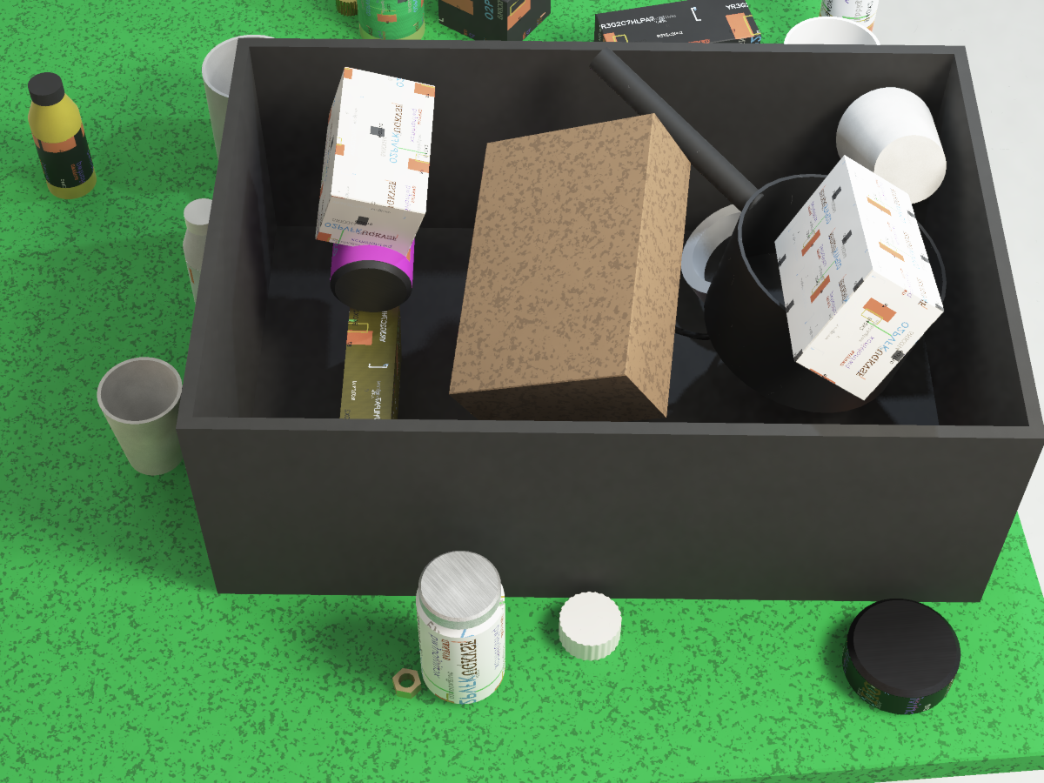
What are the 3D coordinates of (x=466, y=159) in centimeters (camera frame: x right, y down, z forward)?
(-4.9, -20.4, 156.7)

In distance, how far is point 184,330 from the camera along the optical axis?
156.6 cm

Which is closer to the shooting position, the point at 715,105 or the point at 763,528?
the point at 763,528

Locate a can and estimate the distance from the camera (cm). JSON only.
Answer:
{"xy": [900, 656], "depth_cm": 133.2}

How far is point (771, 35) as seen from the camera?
1.804 meters

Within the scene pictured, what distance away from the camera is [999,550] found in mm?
1340

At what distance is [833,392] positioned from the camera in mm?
1382

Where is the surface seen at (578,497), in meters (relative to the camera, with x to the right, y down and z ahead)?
(0.041, 0.077, 1.290)

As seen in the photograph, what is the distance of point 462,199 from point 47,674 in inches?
21.84

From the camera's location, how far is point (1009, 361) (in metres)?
1.285

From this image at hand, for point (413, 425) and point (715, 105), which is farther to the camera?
point (715, 105)

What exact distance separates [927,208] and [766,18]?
36.0 centimetres

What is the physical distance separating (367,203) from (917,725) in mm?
573

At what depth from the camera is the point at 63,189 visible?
1.650 meters

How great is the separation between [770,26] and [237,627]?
84.5cm

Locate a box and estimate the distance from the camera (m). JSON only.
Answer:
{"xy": [376, 161], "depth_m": 1.385}

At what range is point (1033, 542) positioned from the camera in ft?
7.375

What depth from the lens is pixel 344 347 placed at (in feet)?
5.088

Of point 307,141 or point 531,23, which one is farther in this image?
point 531,23
